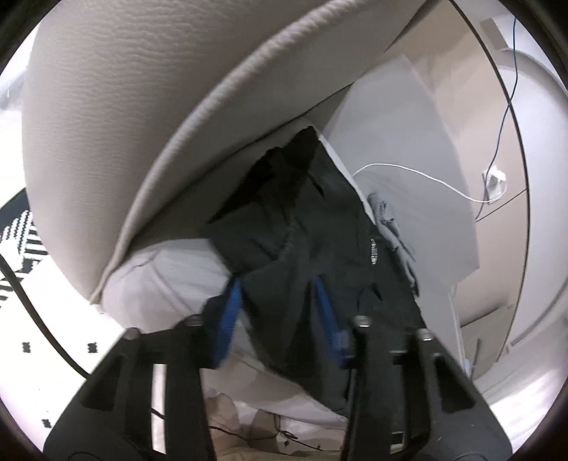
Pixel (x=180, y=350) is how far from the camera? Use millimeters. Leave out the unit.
63

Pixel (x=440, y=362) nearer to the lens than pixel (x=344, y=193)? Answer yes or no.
yes

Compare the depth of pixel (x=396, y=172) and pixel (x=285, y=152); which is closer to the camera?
pixel (x=285, y=152)

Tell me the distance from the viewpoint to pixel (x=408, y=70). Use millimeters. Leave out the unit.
443

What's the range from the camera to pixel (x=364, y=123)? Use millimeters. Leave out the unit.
568

